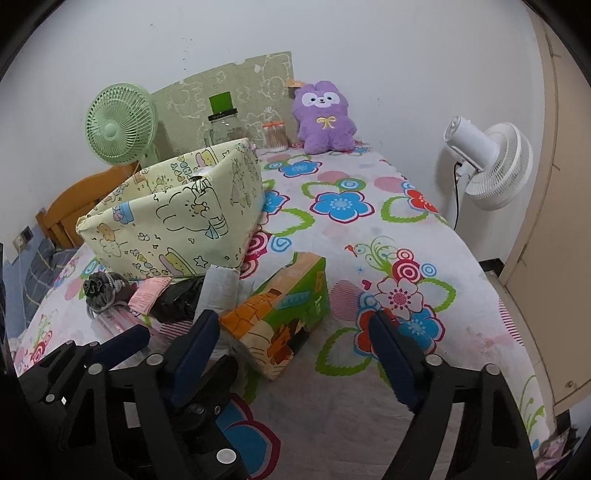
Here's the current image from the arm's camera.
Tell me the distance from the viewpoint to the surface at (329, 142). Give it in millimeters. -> 467
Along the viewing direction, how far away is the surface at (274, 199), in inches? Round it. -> 13
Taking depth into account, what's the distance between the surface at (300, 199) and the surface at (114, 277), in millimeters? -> 259
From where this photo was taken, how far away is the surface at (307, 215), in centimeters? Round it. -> 28
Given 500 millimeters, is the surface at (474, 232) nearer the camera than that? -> no
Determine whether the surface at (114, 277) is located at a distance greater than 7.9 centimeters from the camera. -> yes
